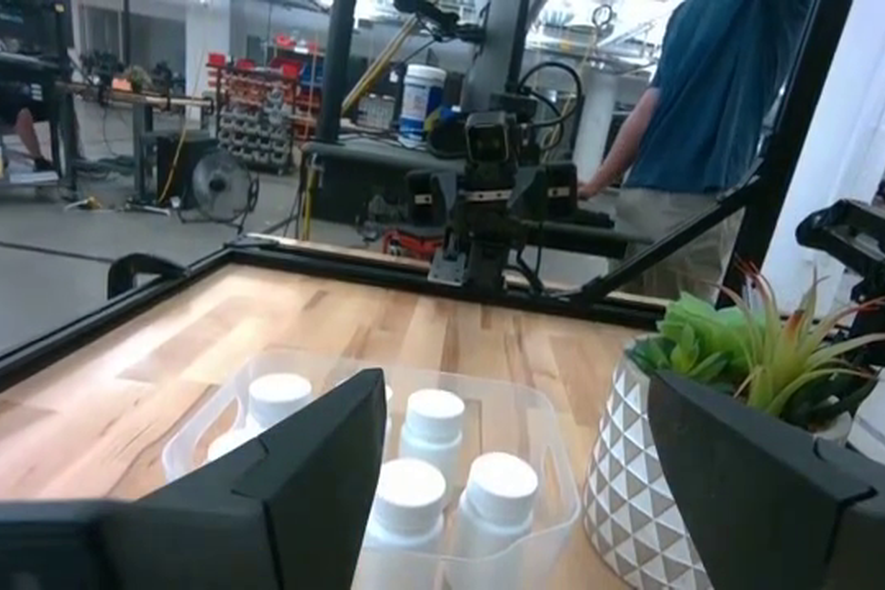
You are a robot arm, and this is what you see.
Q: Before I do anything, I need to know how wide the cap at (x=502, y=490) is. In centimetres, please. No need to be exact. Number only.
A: 4
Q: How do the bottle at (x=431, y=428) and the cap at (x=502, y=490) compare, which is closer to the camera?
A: cap
